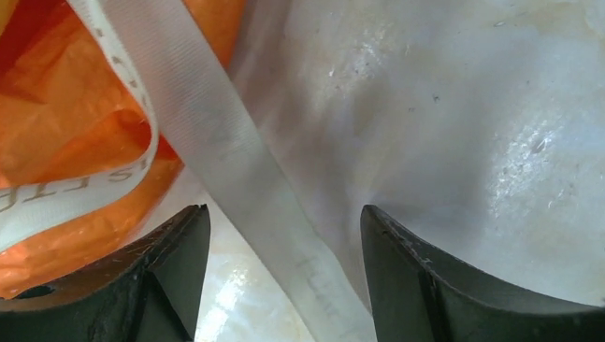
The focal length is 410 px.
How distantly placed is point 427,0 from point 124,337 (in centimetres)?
12.6

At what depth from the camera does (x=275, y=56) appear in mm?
150

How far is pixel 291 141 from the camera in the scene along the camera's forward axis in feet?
0.515

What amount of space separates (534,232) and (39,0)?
17.2 cm

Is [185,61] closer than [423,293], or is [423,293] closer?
[423,293]

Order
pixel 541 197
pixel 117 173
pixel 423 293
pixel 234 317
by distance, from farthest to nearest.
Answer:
pixel 234 317, pixel 541 197, pixel 117 173, pixel 423 293

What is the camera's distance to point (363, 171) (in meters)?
0.151

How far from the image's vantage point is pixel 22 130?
0.401 feet

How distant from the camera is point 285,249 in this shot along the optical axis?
16.3 centimetres

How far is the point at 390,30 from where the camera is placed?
13.6 centimetres

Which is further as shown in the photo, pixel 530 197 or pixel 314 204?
pixel 314 204

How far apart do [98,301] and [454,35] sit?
12.4cm

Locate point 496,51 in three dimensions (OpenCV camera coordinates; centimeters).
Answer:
(6.2, -3.8, 12.8)

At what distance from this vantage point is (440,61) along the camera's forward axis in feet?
0.438

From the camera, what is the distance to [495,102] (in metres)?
0.132

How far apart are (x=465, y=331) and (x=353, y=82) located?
9.9cm

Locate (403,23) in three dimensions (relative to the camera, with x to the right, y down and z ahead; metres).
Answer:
(0.034, -0.049, 0.134)

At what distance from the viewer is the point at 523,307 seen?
0.062 meters

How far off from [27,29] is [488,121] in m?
0.147

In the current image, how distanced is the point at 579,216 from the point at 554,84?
0.044 meters

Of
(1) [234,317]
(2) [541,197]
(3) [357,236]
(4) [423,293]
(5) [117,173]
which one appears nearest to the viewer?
(4) [423,293]

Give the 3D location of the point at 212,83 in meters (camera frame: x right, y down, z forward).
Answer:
(-0.026, -0.026, 0.118)

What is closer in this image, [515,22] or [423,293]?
[423,293]
